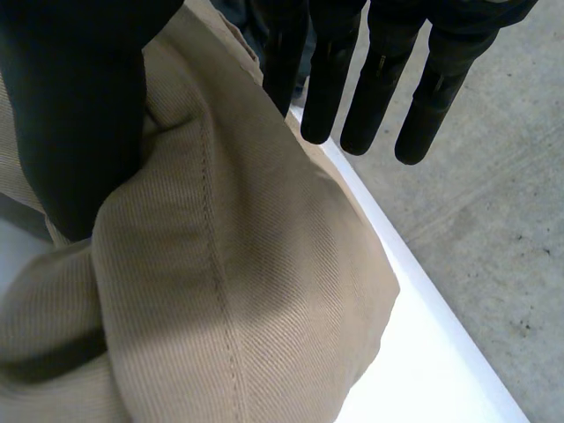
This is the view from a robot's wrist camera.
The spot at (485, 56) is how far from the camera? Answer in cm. About 63.7 centimeters from the camera.
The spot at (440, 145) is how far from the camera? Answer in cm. About 65.0 centimeters from the camera.
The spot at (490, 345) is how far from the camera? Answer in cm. About 53.5 centimeters from the camera.
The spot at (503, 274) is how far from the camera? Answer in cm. About 54.6 centimeters from the camera.
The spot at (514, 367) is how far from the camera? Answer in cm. About 51.2 centimeters from the camera.
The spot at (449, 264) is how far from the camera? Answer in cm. About 59.5 centimeters from the camera.
